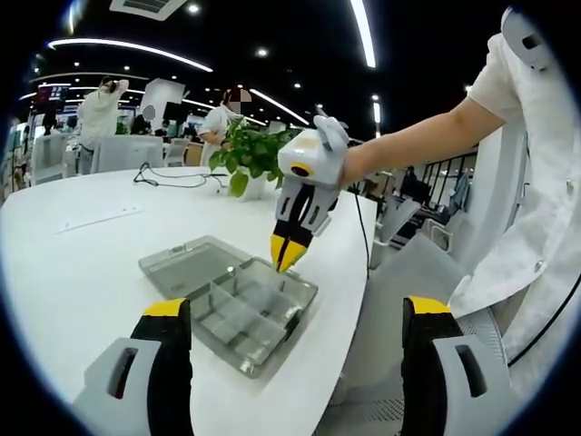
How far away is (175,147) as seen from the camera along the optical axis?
238.9 cm

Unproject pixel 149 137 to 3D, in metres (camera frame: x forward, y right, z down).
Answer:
(0.851, -0.897, -0.487)

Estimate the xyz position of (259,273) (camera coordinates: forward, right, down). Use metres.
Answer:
(0.299, -0.058, 0.094)

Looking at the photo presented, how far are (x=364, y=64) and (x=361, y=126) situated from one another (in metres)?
2.515

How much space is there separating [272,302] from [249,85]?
218.02 inches

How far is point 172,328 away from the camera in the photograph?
63mm

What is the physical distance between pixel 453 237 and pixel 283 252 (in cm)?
256.6

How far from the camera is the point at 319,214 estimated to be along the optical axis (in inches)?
9.55

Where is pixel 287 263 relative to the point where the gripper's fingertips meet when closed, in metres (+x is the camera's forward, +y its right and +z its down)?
(0.125, -0.013, 0.002)

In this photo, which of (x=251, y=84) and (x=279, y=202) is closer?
(x=279, y=202)

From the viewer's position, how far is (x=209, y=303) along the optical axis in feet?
0.707

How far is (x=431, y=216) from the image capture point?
7.834 ft

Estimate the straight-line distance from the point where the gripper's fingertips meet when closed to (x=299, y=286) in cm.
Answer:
16.4

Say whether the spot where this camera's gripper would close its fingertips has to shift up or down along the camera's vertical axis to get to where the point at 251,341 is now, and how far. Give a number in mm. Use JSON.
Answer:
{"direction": "down", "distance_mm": 95}

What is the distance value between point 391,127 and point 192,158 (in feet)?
17.498

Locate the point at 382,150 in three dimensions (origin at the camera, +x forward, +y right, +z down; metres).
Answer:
(0.252, 0.131, -0.099)

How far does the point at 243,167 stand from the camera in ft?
2.194

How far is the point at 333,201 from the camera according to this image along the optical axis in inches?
9.51

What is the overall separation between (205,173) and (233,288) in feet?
3.233

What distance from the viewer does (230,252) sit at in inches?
12.69

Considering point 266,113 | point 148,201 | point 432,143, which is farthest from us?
point 266,113

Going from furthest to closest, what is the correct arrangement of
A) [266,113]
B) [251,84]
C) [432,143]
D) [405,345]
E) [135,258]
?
[266,113] → [251,84] → [135,258] → [432,143] → [405,345]

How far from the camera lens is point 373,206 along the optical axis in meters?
1.391

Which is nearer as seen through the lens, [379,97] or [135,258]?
[135,258]

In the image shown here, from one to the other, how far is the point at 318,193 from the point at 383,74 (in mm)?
3889

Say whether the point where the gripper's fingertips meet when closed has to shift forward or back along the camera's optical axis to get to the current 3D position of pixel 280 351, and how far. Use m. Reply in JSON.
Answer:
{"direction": "forward", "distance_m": 0.077}

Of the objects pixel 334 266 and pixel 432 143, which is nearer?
pixel 432 143
